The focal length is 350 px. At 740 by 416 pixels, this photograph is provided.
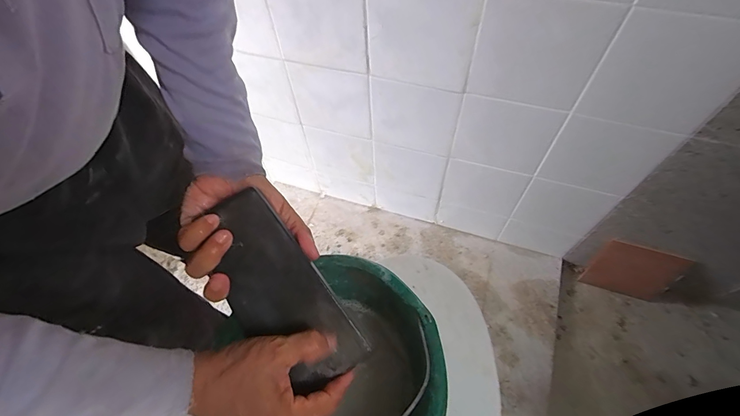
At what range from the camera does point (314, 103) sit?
34.59 inches

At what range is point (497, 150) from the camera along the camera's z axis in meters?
0.808

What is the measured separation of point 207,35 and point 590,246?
1027 mm

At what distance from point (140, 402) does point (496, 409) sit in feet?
1.503

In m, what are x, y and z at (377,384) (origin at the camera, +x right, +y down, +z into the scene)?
(0.010, 0.227, 0.453)

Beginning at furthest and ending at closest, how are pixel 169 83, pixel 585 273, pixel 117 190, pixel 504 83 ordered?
pixel 585 273, pixel 504 83, pixel 117 190, pixel 169 83

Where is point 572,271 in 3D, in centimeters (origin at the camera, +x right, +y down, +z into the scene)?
(60.6, 19.0, 105.6)

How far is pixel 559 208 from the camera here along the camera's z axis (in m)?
0.912

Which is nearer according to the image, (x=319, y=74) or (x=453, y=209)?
(x=319, y=74)

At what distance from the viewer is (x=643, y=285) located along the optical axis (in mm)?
987

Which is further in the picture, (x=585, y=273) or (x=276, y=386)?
(x=585, y=273)

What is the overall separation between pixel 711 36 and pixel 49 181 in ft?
2.568

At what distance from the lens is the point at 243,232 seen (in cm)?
32.1

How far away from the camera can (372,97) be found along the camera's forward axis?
0.796m

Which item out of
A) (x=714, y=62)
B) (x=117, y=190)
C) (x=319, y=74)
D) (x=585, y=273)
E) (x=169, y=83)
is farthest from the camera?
(x=585, y=273)

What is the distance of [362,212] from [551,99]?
2.128 feet

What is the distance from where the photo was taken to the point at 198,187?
1.091 feet

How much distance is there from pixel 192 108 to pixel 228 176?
0.068 meters

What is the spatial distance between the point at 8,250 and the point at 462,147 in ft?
2.520

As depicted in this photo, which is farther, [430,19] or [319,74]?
[319,74]

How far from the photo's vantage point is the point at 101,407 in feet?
0.767

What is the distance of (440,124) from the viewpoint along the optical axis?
2.619ft

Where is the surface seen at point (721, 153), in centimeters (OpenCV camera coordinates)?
(63.2, -9.8, 63.6)
